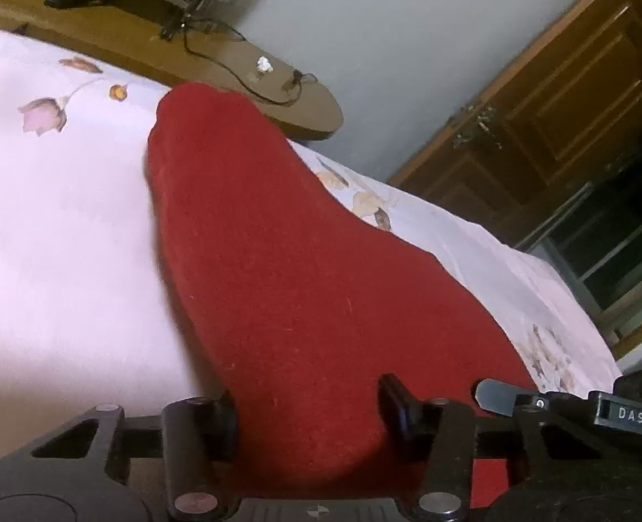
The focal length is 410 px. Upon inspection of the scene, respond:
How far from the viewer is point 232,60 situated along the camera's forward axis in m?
0.741

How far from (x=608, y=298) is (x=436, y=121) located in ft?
9.151

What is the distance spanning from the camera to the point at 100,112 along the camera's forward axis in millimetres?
218

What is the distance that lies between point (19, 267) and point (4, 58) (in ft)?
0.554

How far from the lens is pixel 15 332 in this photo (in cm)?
10.9

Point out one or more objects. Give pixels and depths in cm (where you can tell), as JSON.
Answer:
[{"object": "wooden TV bench", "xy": [207, 60], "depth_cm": 66.0}, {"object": "red knit garment", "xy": [285, 277]}]

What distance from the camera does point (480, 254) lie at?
0.632 meters

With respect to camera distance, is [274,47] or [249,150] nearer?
[249,150]

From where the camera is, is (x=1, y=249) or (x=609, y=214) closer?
(x=1, y=249)

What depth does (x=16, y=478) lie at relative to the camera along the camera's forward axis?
0.053 metres

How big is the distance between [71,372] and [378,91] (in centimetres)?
127.3

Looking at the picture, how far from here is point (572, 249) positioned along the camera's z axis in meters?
3.178

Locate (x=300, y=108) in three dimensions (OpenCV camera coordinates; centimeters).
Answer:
(-4.3, -31.6, 82.4)

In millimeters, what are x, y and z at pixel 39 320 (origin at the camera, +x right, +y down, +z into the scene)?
(-96, 19, 118)

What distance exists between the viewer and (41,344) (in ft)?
0.373

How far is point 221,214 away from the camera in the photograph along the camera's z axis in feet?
0.528

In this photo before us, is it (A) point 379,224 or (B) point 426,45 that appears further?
(B) point 426,45

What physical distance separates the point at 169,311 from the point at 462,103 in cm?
143.9
